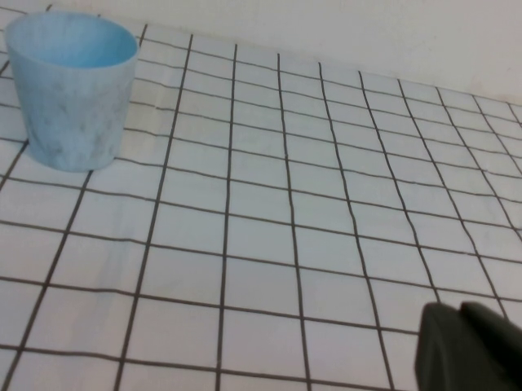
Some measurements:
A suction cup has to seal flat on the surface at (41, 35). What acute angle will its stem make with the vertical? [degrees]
77
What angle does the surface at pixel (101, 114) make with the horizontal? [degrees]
84
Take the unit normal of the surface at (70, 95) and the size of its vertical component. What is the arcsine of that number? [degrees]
7
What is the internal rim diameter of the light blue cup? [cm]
7
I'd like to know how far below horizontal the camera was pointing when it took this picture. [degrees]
39
